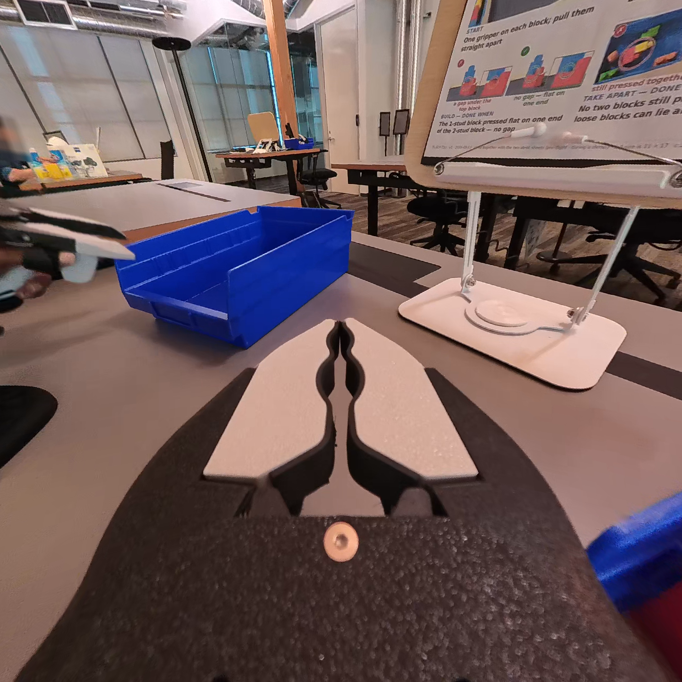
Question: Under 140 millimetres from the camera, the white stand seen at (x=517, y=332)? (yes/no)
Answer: No

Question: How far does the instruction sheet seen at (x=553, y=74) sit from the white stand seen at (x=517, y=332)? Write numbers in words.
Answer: Two hundred thirty-five millimetres

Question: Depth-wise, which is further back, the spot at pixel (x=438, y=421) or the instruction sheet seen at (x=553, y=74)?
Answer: The instruction sheet seen at (x=553, y=74)

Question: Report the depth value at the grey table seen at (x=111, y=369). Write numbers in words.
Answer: Three hundred twenty-eight millimetres

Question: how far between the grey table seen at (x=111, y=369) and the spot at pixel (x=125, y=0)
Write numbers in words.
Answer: Six thousand eight hundred ninety-five millimetres

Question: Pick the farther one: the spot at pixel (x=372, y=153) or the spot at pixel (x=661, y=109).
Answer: The spot at pixel (x=372, y=153)

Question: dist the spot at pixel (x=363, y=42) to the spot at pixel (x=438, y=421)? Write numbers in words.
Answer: Five thousand eight hundred fifteen millimetres

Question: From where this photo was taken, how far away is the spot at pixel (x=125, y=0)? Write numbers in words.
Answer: Four thousand one hundred fifty-five millimetres

